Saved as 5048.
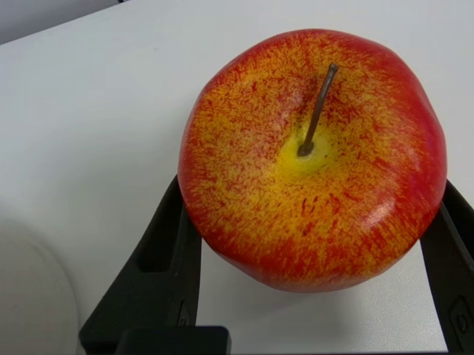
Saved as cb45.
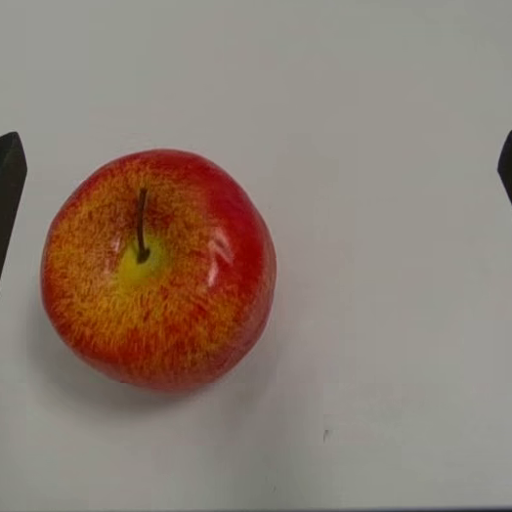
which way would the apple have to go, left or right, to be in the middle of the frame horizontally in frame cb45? Right
